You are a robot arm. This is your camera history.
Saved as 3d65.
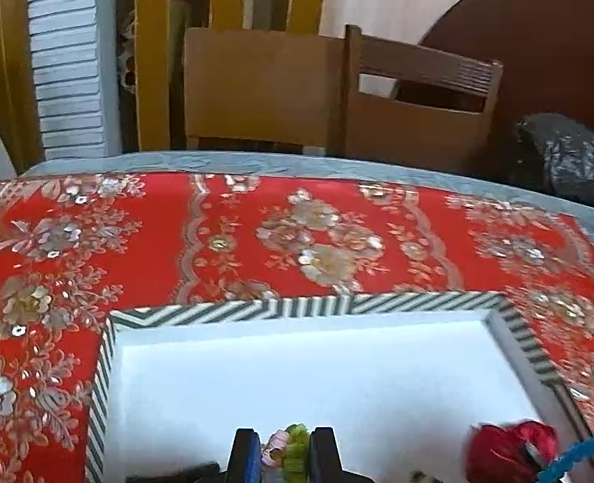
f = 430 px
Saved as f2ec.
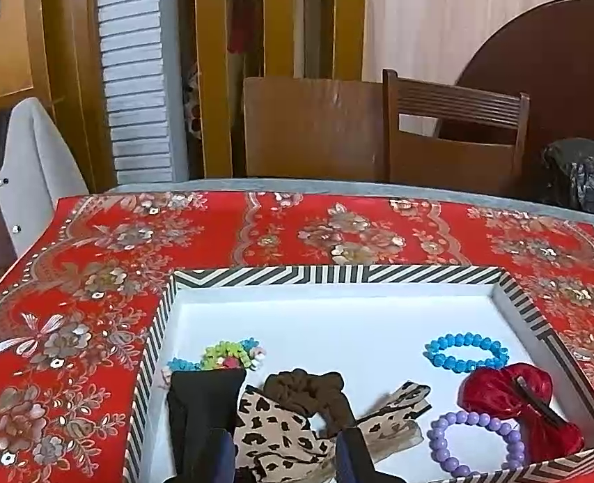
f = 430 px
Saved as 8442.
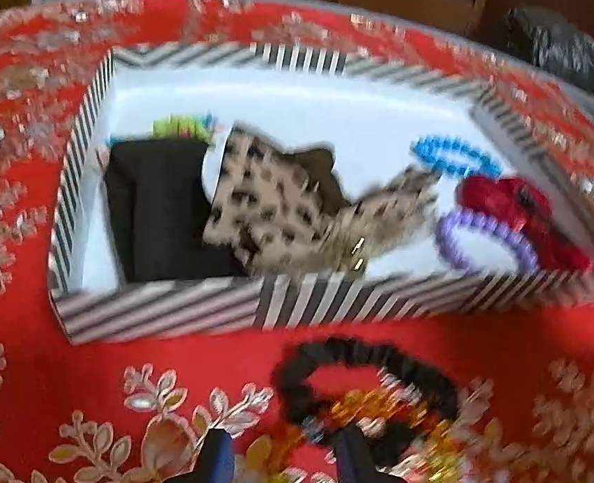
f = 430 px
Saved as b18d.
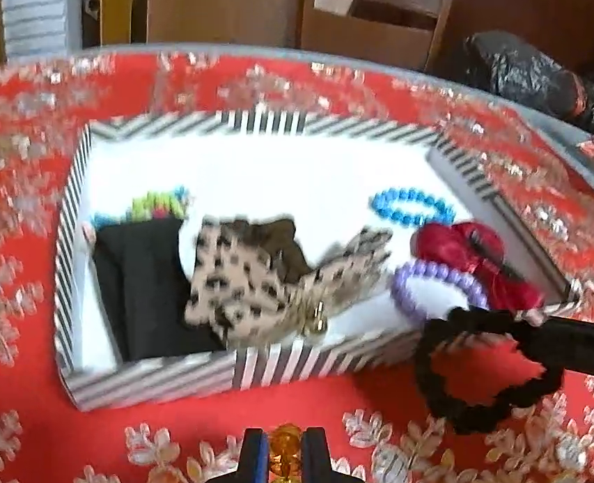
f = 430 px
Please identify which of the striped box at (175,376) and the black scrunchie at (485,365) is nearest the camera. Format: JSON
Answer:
{"answer": "striped box"}
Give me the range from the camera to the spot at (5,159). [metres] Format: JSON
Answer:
{"answer_m": 0.322}
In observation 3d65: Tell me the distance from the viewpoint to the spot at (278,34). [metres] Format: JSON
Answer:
{"answer_m": 0.874}
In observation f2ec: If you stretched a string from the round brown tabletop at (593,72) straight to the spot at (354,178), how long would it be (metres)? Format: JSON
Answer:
{"answer_m": 0.835}
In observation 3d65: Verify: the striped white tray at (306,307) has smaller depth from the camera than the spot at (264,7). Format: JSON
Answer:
{"answer": true}
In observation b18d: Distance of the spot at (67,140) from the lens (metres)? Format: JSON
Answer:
{"answer_m": 0.353}
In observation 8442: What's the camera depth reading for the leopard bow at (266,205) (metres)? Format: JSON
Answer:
{"answer_m": 0.165}
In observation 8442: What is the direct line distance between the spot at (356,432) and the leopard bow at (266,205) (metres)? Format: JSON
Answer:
{"answer_m": 0.091}
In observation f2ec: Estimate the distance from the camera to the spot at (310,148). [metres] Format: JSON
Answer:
{"answer_m": 1.085}
